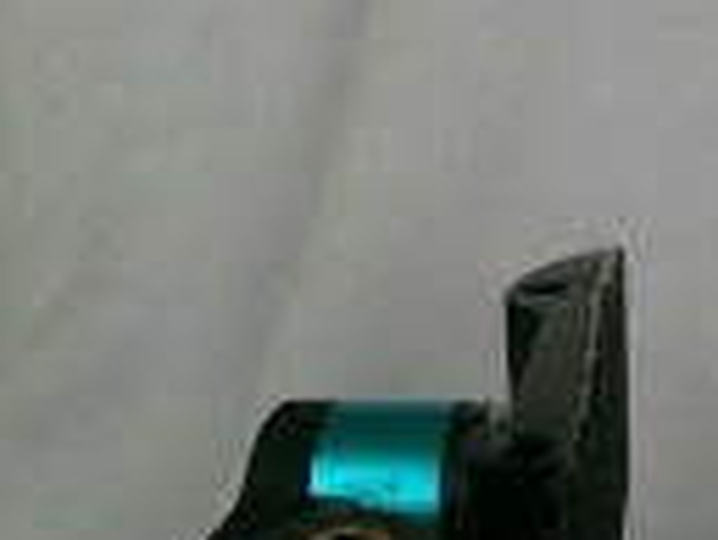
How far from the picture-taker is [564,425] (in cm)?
7.6

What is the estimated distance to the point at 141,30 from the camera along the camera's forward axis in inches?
7.84

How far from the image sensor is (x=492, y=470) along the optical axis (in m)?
0.07

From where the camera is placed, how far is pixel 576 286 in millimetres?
98

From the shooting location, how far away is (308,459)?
8.5cm

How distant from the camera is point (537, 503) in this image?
7.3 cm
